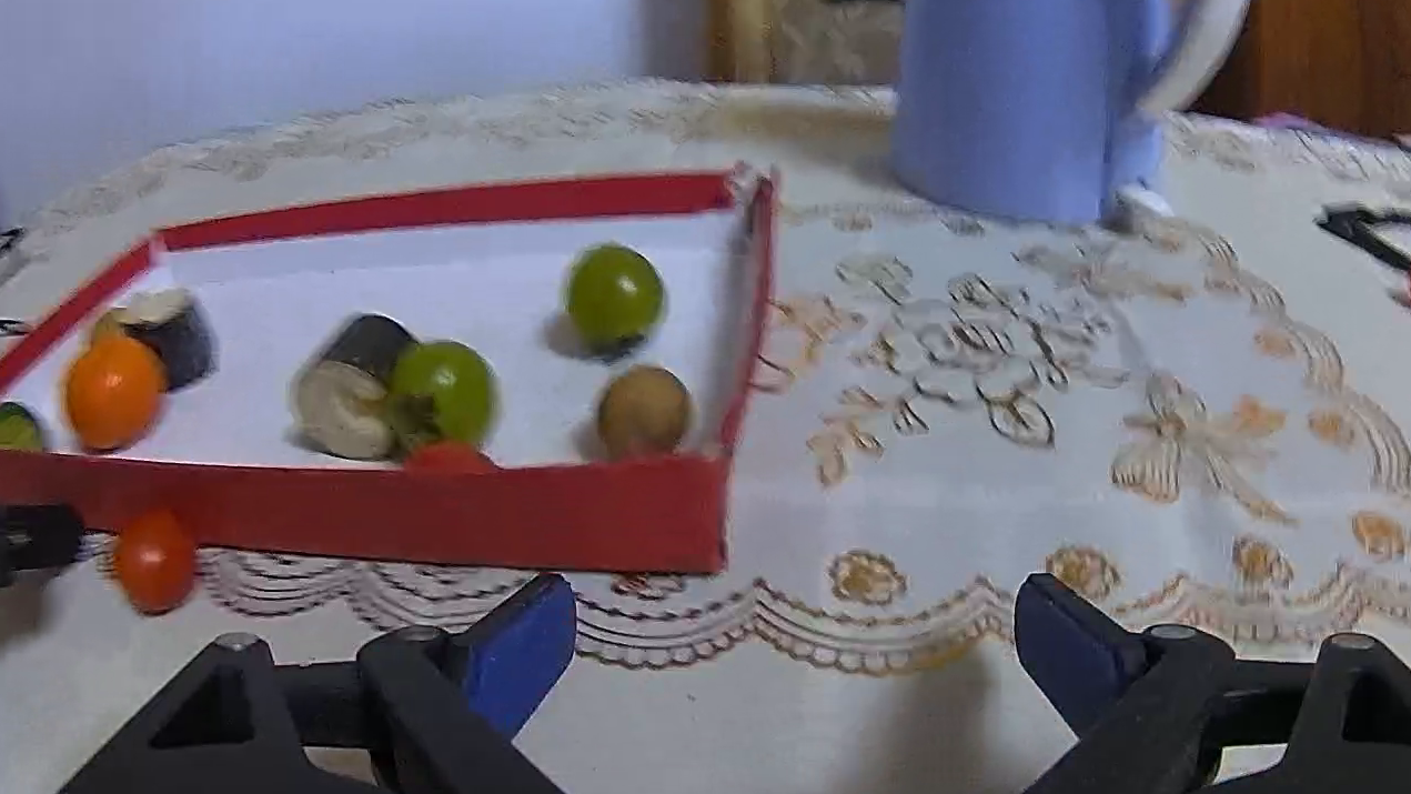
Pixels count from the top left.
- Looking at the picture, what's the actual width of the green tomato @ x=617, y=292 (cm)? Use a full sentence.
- The width of the green tomato @ x=617, y=292 is 3.1 centimetres.
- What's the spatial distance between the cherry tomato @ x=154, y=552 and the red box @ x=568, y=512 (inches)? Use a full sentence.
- A straight line from the cherry tomato @ x=154, y=552 to the red box @ x=568, y=512 would be 4.5 inches long.
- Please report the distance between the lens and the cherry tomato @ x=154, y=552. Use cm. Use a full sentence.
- Relative to the camera, the cherry tomato @ x=154, y=552 sits at a depth of 16.2 centimetres.
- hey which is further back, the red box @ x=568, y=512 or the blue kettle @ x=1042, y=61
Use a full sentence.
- Between the red box @ x=568, y=512 and the blue kettle @ x=1042, y=61, the greater distance from the camera belongs to the blue kettle.
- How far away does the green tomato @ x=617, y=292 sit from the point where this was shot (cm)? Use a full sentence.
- The z-distance from the camera to the green tomato @ x=617, y=292 is 25.6 centimetres.
